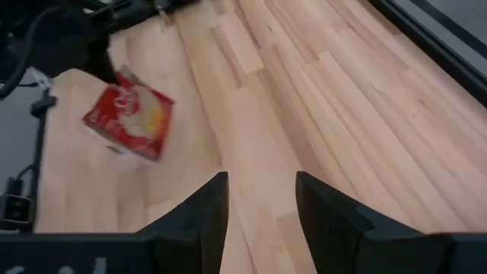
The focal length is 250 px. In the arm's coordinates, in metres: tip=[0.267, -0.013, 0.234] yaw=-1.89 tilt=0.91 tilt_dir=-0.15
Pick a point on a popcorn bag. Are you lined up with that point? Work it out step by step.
Popcorn bag: pixel (129, 116)
Spot straight below the gripper: (290, 248)
Offset right in the picture ≈ -0.202 m
Offset up in the picture ≈ 0.163 m
Picture right, in the arm's axes = (cos(yaw), sin(yaw)) = (cos(-1.89), sin(-1.89)) = (-0.314, -0.949)
Picture up, in the arm's axes = (-sin(yaw), cos(yaw)) = (0.949, -0.314)
Move = offset right × picture right + offset up × picture up = -0.202 × (-0.314, -0.949) + 0.163 × (0.949, -0.314) = (0.218, 0.141) m
Goal = tip + move = (0.267, -0.013) + (0.218, 0.141) = (0.485, 0.128) m
Length of the move = √(0.218² + 0.141²) = 0.260 m
Lined up (within 0.02 m)? 0.260 ≥ 0.02, so no
